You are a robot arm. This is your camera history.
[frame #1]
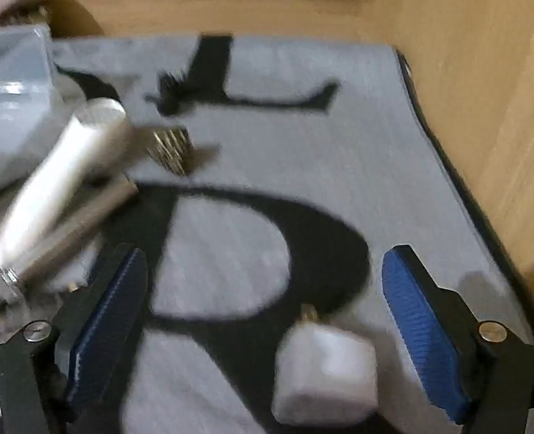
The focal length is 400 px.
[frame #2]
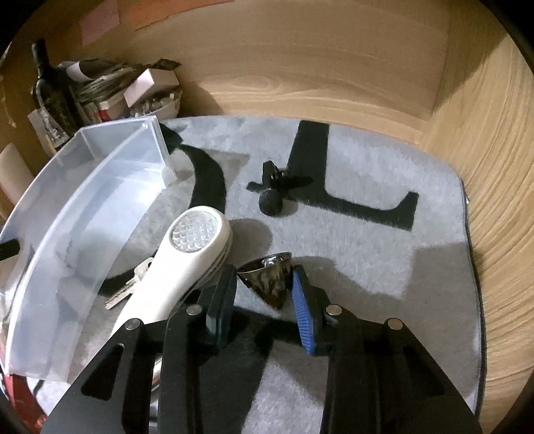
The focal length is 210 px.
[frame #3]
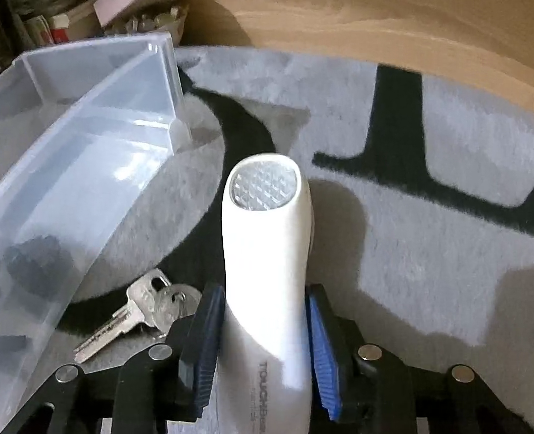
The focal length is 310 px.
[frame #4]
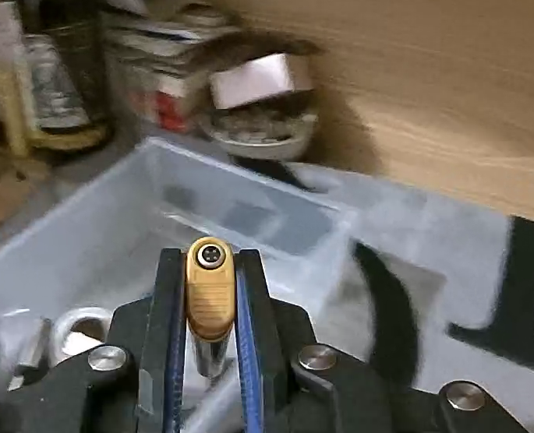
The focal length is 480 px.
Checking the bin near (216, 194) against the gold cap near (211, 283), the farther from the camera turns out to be the bin.
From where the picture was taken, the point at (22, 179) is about 44 centimetres away.
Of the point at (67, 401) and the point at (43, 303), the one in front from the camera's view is the point at (67, 401).
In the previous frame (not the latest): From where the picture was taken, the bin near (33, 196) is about 10 centimetres away.
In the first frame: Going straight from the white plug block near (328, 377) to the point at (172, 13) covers 47 centimetres.
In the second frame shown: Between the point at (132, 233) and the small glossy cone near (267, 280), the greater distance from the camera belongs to the point at (132, 233).
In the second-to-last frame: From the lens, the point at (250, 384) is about 9 centimetres away.
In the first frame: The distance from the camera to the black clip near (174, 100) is 32 centimetres.
